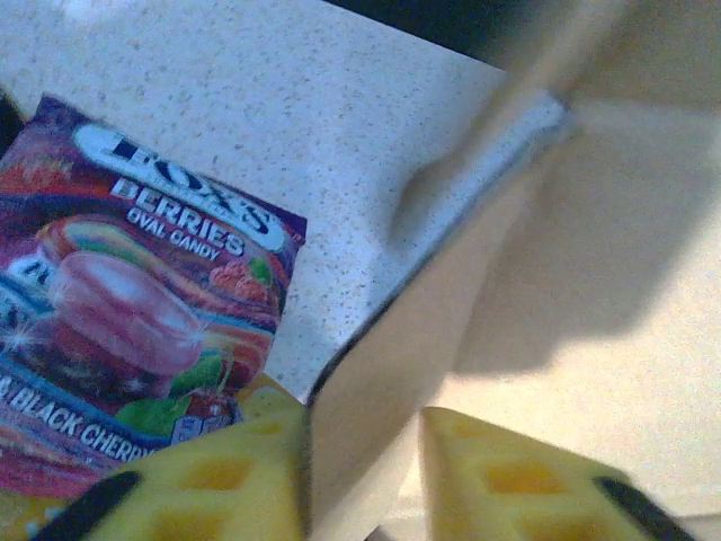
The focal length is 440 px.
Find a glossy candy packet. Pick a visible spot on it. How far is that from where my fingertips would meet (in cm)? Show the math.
Where the fingertips would meet: pixel (366, 431), depth ≈ 9.3 cm
Glossy candy packet: pixel (147, 273), depth ≈ 15.2 cm
Forward = object depth - fingertip depth = 15.2 - 9.3 = 5.9 cm
Right of the fingertips ≈ -7.6 cm
Down from the fingertips ≈ -3.3 cm
Distance = √(forward² + right² + down²) = √(5.9² + (-7.6)² + (-3.3)²) = 10.2 cm
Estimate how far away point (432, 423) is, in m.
0.081
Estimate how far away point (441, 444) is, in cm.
7.3
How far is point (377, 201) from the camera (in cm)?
30.2
